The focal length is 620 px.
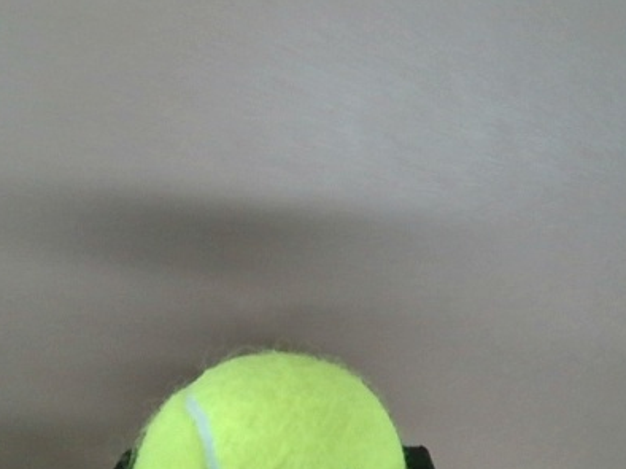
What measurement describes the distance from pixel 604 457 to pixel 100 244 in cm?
27.5

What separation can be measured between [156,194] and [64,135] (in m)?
0.052

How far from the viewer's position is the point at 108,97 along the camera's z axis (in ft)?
0.957

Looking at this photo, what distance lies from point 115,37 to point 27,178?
0.080 metres

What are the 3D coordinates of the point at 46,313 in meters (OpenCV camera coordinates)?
(-0.132, 0.039, 0.303)

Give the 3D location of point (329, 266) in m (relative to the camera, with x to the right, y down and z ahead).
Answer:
(0.008, 0.016, 0.299)

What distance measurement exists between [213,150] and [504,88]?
14.0 centimetres

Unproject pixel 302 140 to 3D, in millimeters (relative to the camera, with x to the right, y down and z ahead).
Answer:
(-5, -44, 293)

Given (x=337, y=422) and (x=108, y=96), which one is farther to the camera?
(x=108, y=96)

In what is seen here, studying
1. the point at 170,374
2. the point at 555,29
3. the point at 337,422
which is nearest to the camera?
the point at 337,422

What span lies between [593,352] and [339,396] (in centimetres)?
21.6

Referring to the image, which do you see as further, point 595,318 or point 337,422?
point 595,318

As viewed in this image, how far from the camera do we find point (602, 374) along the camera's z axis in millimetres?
304

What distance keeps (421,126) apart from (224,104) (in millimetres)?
93

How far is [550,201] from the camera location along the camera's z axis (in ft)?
0.967

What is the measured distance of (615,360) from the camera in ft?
0.993

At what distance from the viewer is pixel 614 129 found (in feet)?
0.954

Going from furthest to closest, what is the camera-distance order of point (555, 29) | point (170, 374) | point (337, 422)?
point (170, 374) → point (555, 29) → point (337, 422)

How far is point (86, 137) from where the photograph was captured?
29.4 centimetres

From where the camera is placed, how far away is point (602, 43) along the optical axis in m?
0.286

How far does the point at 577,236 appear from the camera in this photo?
11.67 inches

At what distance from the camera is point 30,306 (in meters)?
0.303
